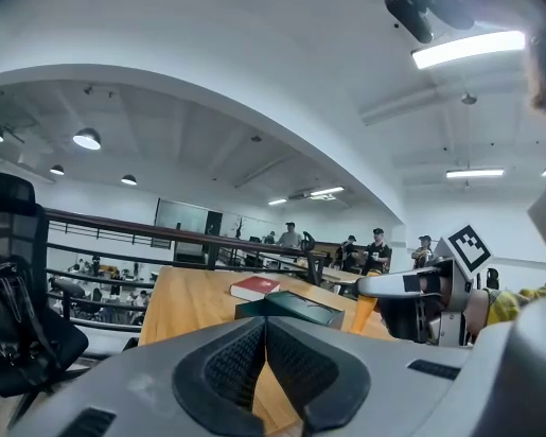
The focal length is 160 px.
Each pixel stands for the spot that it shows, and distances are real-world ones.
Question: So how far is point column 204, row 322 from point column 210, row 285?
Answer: 349 mm

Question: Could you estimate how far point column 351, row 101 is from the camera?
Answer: 2447 mm

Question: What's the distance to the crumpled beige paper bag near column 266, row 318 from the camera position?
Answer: can't see any crumpled beige paper bag

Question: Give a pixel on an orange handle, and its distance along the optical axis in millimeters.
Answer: column 364, row 315, 174 mm

